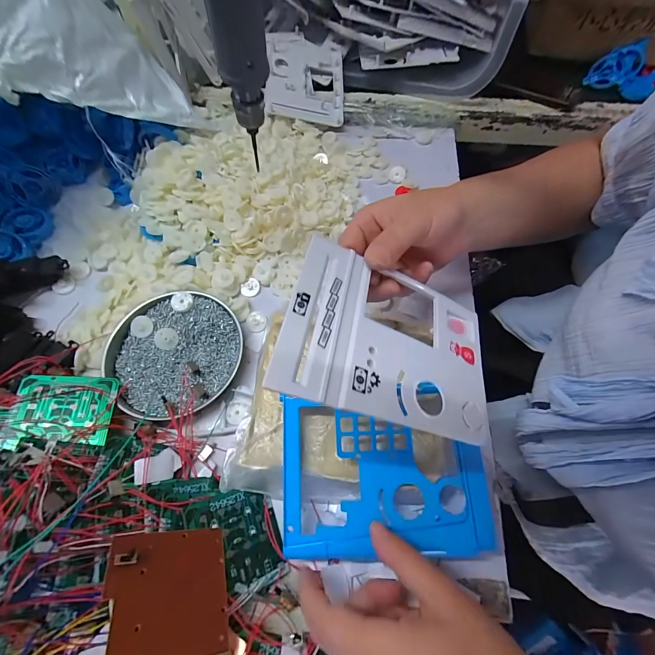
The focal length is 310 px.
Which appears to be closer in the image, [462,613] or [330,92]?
[462,613]

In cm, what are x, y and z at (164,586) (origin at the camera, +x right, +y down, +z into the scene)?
(-10.5, 16.7, 20.0)

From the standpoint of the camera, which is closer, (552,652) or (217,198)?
(217,198)

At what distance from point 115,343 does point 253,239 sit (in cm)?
18.9

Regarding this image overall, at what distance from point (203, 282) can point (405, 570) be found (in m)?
0.320

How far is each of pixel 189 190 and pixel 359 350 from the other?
0.325 m

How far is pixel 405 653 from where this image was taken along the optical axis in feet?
0.518

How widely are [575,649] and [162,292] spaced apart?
1032 mm

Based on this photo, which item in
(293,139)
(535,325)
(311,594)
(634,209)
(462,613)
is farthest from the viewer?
(293,139)

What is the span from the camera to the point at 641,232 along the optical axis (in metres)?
0.217

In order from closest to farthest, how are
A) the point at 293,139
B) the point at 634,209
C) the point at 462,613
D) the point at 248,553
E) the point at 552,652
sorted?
the point at 462,613
the point at 248,553
the point at 634,209
the point at 293,139
the point at 552,652

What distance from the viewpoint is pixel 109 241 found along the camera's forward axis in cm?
38.6

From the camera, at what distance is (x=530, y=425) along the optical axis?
10.24 inches

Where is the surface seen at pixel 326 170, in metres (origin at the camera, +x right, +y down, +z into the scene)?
(-0.002, -0.219, 0.434)

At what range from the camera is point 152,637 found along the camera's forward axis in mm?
179

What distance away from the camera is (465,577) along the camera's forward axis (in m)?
0.256

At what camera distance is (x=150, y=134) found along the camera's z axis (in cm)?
40.3

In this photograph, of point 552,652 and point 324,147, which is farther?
point 552,652

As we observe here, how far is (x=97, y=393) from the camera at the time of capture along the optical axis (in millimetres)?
287

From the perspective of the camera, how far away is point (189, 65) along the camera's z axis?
1.711 feet

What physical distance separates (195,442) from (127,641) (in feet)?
0.465

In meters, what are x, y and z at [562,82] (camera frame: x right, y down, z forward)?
(0.457, -0.477, 0.604)

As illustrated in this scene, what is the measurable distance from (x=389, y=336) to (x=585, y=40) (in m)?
0.676
